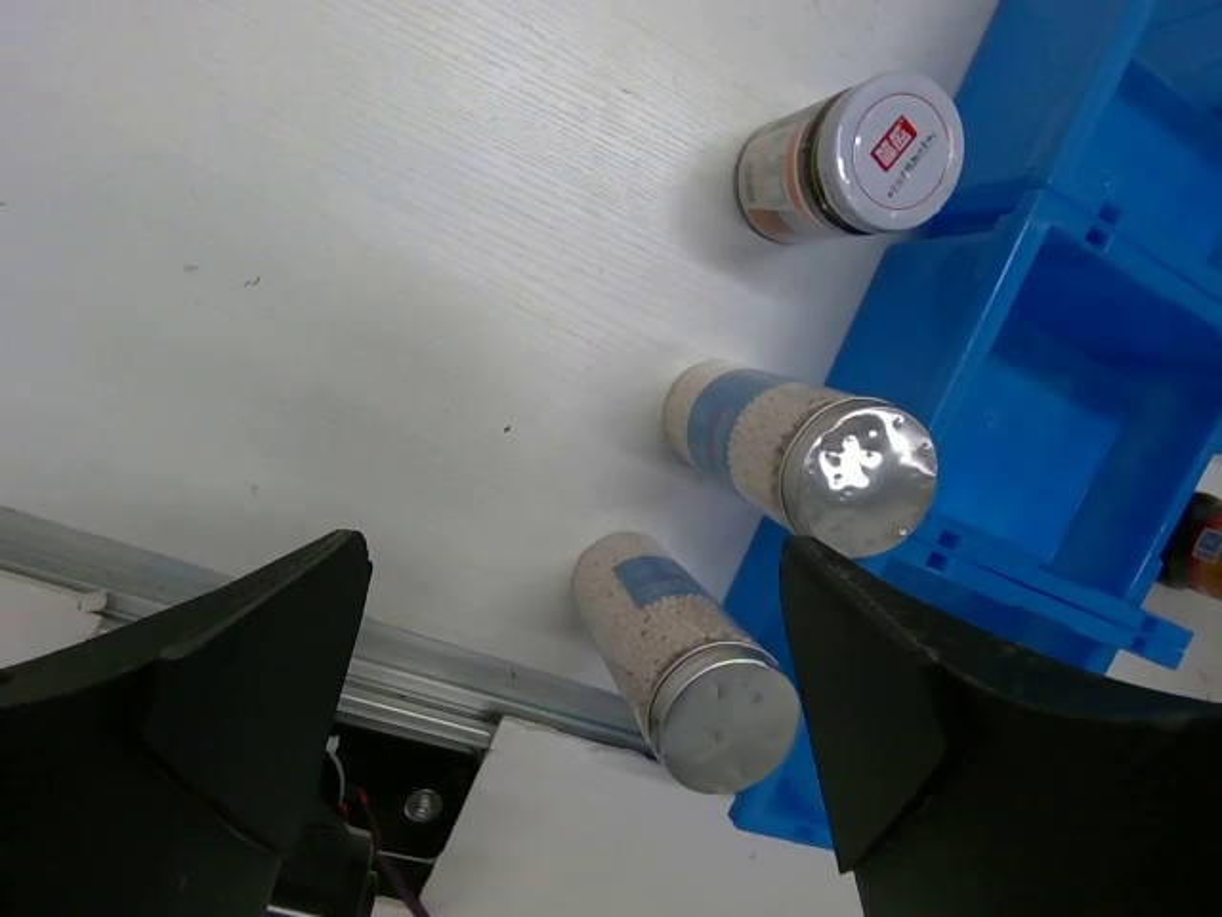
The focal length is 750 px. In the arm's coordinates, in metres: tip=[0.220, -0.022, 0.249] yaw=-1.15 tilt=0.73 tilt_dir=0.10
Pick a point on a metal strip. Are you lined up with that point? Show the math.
Metal strip: pixel (413, 686)
Going straight down, the gripper lands at: (459, 408)
Offset right in the image ≈ -0.030 m
Offset up in the image ≈ -0.153 m
Image right, in the arm's axes = (cos(yaw), sin(yaw)) = (cos(-1.15), sin(-1.15)) = (0.408, -0.913)
Image up, in the arm's axes = (-sin(yaw), cos(yaw)) = (0.913, 0.408)
Move = offset right · image right + offset up · image up = -0.030 · (0.408, -0.913) + (-0.153) · (0.913, 0.408) = (-0.152, -0.035) m
Target = tip + move = (0.220, -0.022) + (-0.152, -0.035) = (0.068, -0.057) m
Length of the move = √((-0.152)² + (-0.035)²) = 0.156 m
Lined up (within 0.02 m)? 0.156 ≥ 0.02, so no
